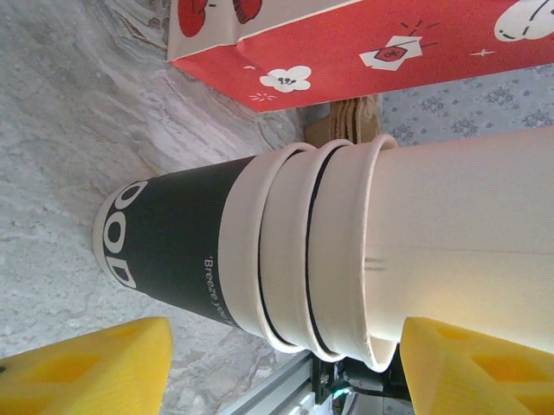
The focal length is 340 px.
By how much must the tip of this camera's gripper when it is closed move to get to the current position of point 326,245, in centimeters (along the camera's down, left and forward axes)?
(-2.4, -1.2, 1.0)

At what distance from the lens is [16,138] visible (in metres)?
0.145

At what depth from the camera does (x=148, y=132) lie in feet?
0.673

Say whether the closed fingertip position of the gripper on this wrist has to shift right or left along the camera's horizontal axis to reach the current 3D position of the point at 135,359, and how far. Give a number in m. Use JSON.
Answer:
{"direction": "left", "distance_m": 0.033}

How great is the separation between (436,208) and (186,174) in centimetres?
11.0

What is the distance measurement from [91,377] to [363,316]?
6.8 centimetres

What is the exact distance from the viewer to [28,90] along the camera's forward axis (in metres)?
0.149

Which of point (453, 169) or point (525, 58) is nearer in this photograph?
point (453, 169)

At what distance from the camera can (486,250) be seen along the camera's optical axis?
8.6cm

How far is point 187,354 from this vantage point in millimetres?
236

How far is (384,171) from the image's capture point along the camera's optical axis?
11.2cm

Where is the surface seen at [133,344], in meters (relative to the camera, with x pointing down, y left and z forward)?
(0.030, 0.032, 0.073)

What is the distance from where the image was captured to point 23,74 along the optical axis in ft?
0.483

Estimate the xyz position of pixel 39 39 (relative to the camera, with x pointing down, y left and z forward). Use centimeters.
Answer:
(-7.7, 11.0, 15.2)

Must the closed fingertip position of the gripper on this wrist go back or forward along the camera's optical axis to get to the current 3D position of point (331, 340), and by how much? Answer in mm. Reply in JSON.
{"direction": "forward", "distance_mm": 17}

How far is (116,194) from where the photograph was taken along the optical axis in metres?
0.178

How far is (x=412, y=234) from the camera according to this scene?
0.097m

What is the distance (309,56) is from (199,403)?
25.1cm

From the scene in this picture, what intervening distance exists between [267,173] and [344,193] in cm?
2.8

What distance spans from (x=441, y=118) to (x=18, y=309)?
2.655 ft

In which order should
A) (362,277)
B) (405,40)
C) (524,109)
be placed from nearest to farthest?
(362,277), (405,40), (524,109)

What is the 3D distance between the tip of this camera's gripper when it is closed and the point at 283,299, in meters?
0.018

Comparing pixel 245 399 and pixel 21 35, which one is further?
pixel 245 399

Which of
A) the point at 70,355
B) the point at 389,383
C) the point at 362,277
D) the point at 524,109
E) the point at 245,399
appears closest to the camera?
the point at 70,355

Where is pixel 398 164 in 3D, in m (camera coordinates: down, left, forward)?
(-0.014, -0.039, 0.111)

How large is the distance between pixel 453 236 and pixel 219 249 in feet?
0.243

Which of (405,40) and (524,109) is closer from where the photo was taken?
(405,40)
